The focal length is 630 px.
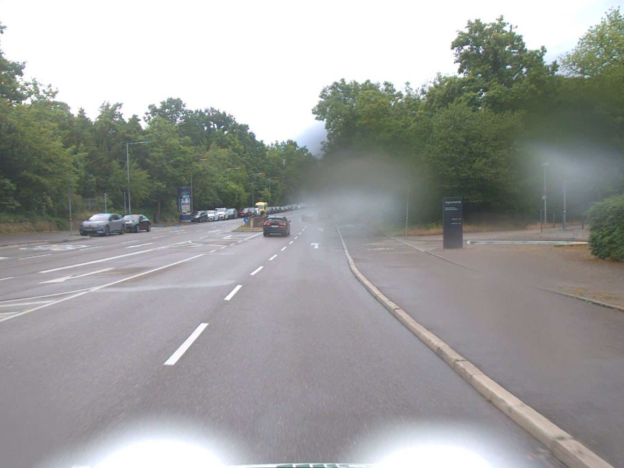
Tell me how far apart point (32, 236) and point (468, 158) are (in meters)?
28.4

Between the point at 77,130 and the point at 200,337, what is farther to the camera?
the point at 77,130

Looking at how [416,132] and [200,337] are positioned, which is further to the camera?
[416,132]

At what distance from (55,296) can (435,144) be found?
3288cm

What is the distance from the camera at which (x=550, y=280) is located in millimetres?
14273

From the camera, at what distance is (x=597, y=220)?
19797 mm

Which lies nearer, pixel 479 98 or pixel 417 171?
pixel 417 171

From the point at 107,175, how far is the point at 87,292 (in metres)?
53.7

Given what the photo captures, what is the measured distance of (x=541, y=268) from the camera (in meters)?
17.4

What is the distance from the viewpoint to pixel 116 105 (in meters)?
72.0

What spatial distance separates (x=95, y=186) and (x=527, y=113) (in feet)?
133

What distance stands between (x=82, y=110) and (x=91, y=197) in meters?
13.7

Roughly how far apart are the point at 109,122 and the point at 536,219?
154 ft

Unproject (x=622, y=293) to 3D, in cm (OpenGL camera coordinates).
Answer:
(555, -102, -1143)

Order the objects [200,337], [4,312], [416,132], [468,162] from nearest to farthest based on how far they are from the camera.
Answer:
1. [200,337]
2. [4,312]
3. [468,162]
4. [416,132]

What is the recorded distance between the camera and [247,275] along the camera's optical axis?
1844 centimetres

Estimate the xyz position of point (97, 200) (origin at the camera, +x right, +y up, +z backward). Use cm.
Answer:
(-2115, 314, -6152)

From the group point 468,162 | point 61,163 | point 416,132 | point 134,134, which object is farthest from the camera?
point 134,134

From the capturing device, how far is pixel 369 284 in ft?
51.8

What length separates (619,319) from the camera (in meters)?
9.12

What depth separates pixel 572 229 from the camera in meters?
37.8

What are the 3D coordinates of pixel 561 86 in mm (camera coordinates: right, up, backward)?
(16413, 9261, -41900)

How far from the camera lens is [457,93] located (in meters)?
48.8
